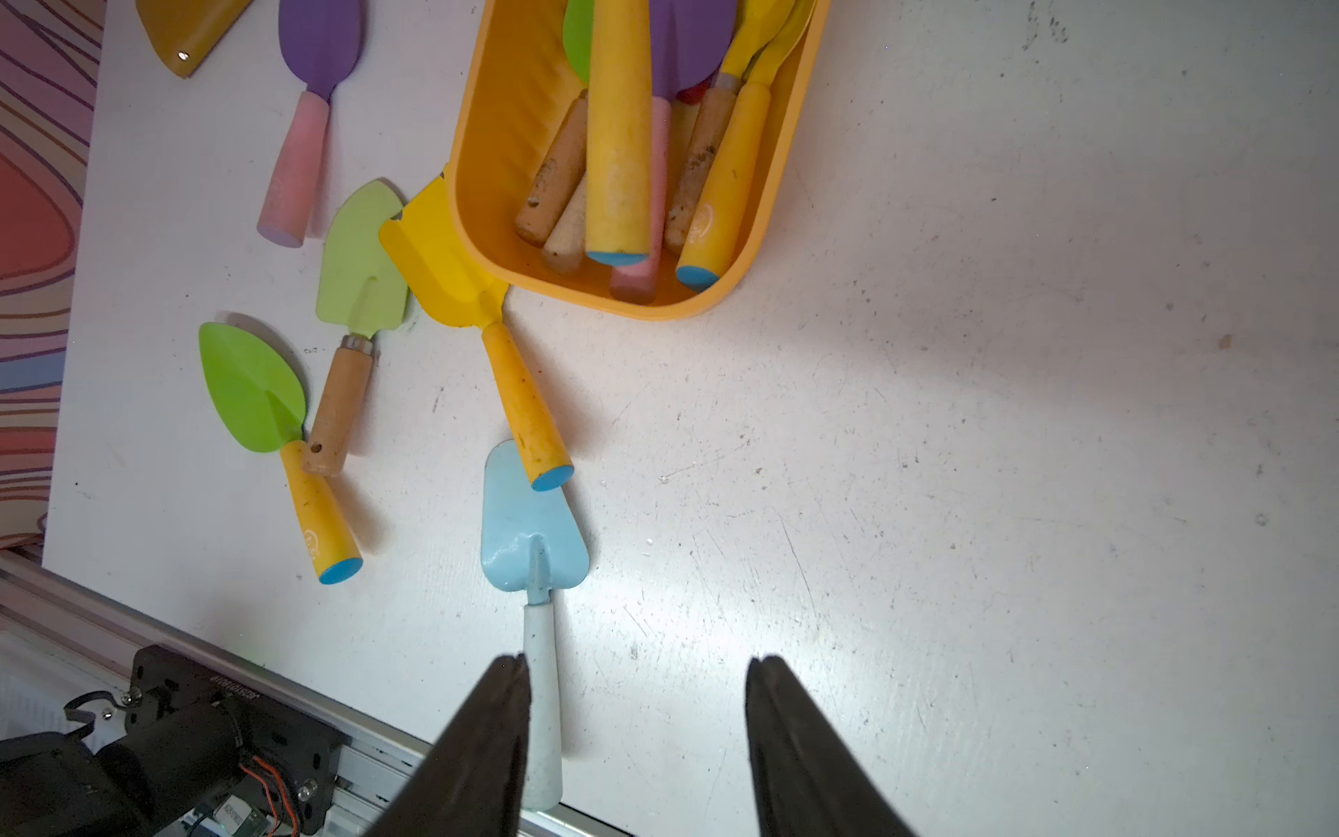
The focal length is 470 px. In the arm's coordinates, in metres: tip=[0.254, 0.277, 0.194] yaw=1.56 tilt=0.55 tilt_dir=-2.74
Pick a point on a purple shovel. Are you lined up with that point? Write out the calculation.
Purple shovel: at (328, 68)
Spot straight below the gripper: (724, 523)
Offset right in the image ≈ -0.284 m
Offset up in the image ≈ 0.293 m
Image right, in the arm's axes = (cos(yaw), sin(yaw)) = (cos(1.56), sin(1.56)) = (0.011, 1.000)
Image up, in the arm's axes = (-sin(yaw), cos(yaw)) = (-1.000, 0.011)
Move = offset right × image right + offset up × image up = -0.284 × (0.011, 1.000) + 0.293 × (-1.000, 0.011) = (-0.296, -0.281) m
Goal = tip + move = (0.254, 0.277) + (-0.296, -0.281) = (-0.042, -0.004) m
Length of the move = √((-0.296)² + (-0.281)²) = 0.408 m
Lined up (within 0.02 m)? 0.408 ≥ 0.02, so no
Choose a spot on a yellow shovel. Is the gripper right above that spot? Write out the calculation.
Yellow shovel: at (457, 291)
Spot straight below the gripper: (724, 523)
Offset right in the image ≈ -0.176 m
Offset up in the image ≈ 0.135 m
Image right, in the arm's axes = (cos(yaw), sin(yaw)) = (cos(1.56), sin(1.56)) = (0.011, 1.000)
Image up, in the arm's axes = (-sin(yaw), cos(yaw)) = (-1.000, 0.011)
Move = offset right × image right + offset up × image up = -0.176 × (0.011, 1.000) + 0.135 × (-1.000, 0.011) = (-0.137, -0.175) m
Goal = tip + move = (0.254, 0.277) + (-0.137, -0.175) = (0.117, 0.102) m
Length of the move = √((-0.137)² + (-0.175)²) = 0.222 m
Lined up (within 0.02 m)? 0.222 ≥ 0.02, so no
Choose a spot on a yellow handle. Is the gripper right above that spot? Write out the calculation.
Yellow handle: at (541, 446)
Spot straight below the gripper: (724, 523)
Offset right in the image ≈ -0.095 m
Offset up in the image ≈ 0.041 m
Image right, in the arm's axes = (cos(yaw), sin(yaw)) = (cos(1.56), sin(1.56)) = (0.011, 1.000)
Image up, in the arm's axes = (-sin(yaw), cos(yaw)) = (-1.000, 0.011)
Move = offset right × image right + offset up × image up = -0.095 × (0.011, 1.000) + 0.041 × (-1.000, 0.011) = (-0.042, -0.095) m
Goal = tip + move = (0.254, 0.277) + (-0.042, -0.095) = (0.212, 0.182) m
Length of the move = √((-0.042)² + (-0.095)²) = 0.104 m
Lined up (within 0.02 m)? 0.104 ≥ 0.02, so no
